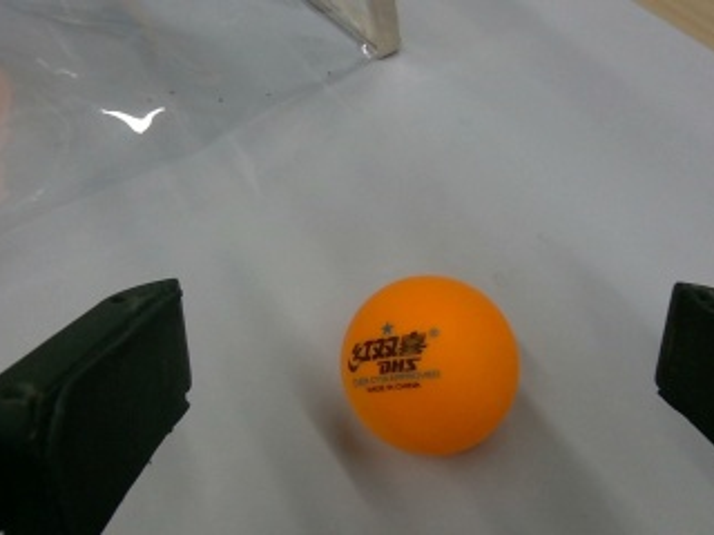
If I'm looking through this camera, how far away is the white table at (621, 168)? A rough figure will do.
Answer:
16cm
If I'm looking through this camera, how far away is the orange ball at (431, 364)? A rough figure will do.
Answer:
9cm
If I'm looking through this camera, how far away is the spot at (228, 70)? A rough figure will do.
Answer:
18cm
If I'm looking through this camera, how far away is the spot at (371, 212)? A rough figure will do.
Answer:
15cm
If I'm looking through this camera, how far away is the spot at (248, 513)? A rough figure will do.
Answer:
11cm
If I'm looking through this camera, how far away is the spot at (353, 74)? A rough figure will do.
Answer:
18cm
